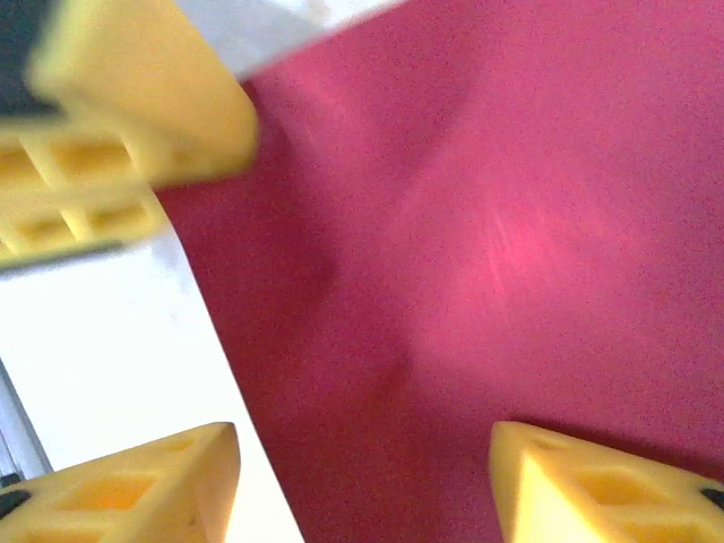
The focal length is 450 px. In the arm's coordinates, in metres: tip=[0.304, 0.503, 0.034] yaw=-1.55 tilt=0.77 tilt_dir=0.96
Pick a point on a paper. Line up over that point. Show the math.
Paper: at (487, 250)
Spot straight below the gripper: (410, 420)
Error right in the picture ≈ 0.019 m
Error up in the picture ≈ 0.041 m
Picture right, in the arm's axes = (cos(yaw), sin(yaw)) = (cos(-1.55), sin(-1.55)) = (0.021, -1.000)
Picture up, in the arm's axes = (-sin(yaw), cos(yaw)) = (1.000, 0.021)
Move = error right × picture right + error up × picture up = 0.019 × (0.021, -1.000) + 0.041 × (1.000, 0.021) = (0.041, -0.018) m
Goal = tip + move = (0.304, 0.503) + (0.041, -0.018) = (0.345, 0.485) m
Length of the move = √(0.041² + (-0.018)²) = 0.045 m
Lined up before moving (within 0.02 m)? 0.045 ≥ 0.02, so no
